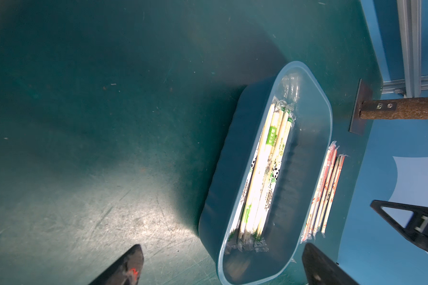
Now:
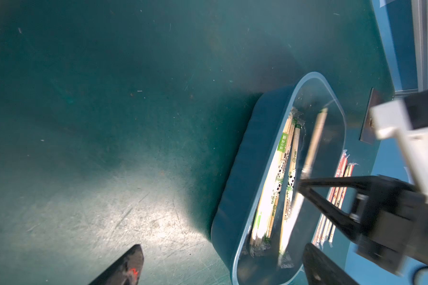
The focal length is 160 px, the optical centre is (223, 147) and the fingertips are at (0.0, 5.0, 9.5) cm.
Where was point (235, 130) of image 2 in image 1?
[220, 124]
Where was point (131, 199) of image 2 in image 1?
[111, 197]
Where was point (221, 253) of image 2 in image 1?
[209, 249]
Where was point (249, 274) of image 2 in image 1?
[239, 268]
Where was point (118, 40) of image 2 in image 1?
[86, 29]
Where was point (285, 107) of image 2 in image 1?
[267, 98]
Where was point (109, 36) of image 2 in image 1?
[75, 26]
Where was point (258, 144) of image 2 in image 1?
[242, 137]
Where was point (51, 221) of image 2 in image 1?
[23, 224]
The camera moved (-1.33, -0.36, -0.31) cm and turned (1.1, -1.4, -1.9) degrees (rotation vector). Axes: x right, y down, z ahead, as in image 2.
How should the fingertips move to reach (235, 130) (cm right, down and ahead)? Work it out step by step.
Same point in image 1: (220, 124)
Lens distortion: small
Without the rotation = (220, 124) rotated by (-1.1, 1.4, 1.9) degrees = (225, 127)
Parallax in x = 225 − 235 = -10 px
Pixels from centre = 225 − 223 = 2 px
Depth = (focal length × move right − pixels from centre × move ahead) ÷ parallax = (160 × (-1.33) − 2 × (-0.31)) ÷ (-10) = (-212.8 − (-0.62)) ÷ (-10) = -212.18 ÷ (-10) = 21.2 cm
Right of the camera ≈ 1.6 cm
Down from the camera ≈ -2.1 cm
From the fingertips = (right, down, depth) − fingertips = (1.6, -2.1, 21.2) − (0.0, 5.0, 9.5) = (1.6, -7.1, 11.7) cm
Would the fingertips close on that exact spot? no
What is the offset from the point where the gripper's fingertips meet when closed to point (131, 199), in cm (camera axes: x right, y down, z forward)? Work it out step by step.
Same point in image 1: (111, 197)
Lens distortion: small
Without the rotation = (111, 197) rotated by (-1.1, 1.4, 1.9) degrees = (114, 196)
Parallax in x = 114 − 131 = -17 px
Pixels from centre = 114 − 223 = -109 px
Depth = (focal length × move right − pixels from centre × move ahead) ÷ parallax = (160 × (-1.33) − (-109) × (-0.31)) ÷ (-17) = (-212.8 − 33.79) ÷ (-17) = -246.59 ÷ (-17) = 14.5 cm
Right of the camera ≈ -8.3 cm
Down from the camera ≈ 4.3 cm
From the fingertips = (right, down, depth) − fingertips = (-8.3, 4.3, 14.5) − (0.0, 5.0, 9.5) = (-8.3, -0.7, 5.0) cm
Would the fingertips close on that exact spot? no
